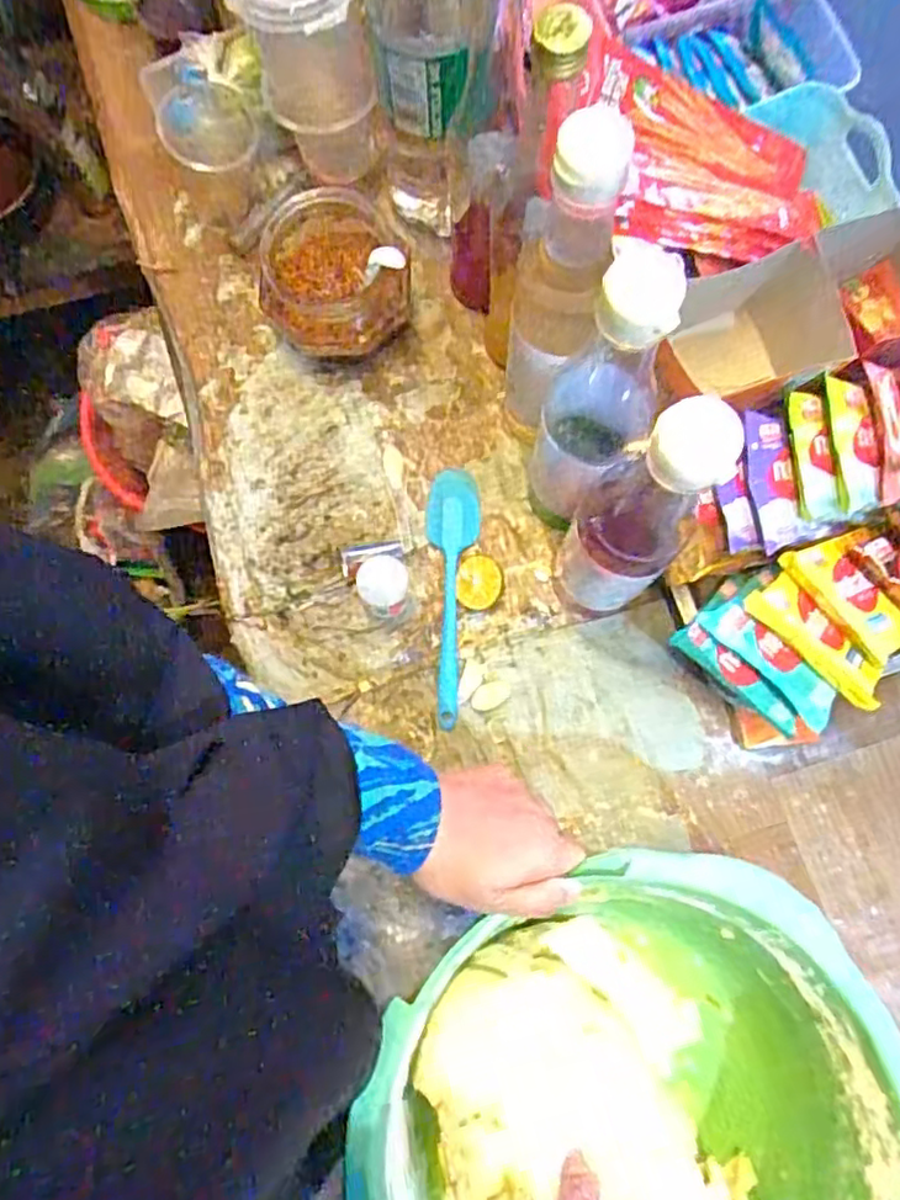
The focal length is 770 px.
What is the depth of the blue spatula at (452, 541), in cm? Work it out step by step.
Edge pixels: (452, 469), (452, 728)
Physical size ≈ 19.4 cm
Size in the image = 728 - 469 = 259 px
Distance from the camera = focal length · physical size / size in the image = 770 · 19.4 / 259 = 57.7 cm
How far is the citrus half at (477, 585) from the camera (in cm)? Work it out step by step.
Edge pixels: (479, 551), (479, 612)
Physical size ≈ 4.5 cm
Size in the image = 612 - 551 = 61 px
Distance from the camera = focal length · physical size / size in the image = 770 · 4.5 / 61 = 56.8 cm
